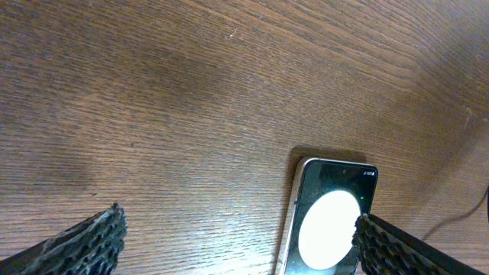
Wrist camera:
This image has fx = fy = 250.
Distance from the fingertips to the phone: 9.2 centimetres.
